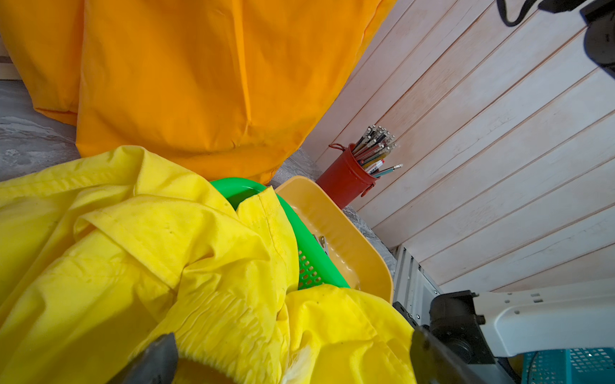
(1) Locate the yellow shorts with one point. Don't guess: give "NOT_FOUND" if it isn't shown.
Solution: (104, 264)
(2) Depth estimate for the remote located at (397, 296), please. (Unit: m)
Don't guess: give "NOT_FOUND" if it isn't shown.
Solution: NOT_FOUND
